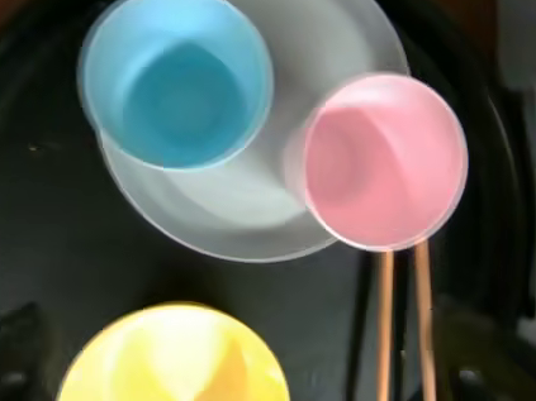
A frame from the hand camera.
The Euclidean distance from the gripper fingertips to the plate at (218, 219) is 16.0 cm.
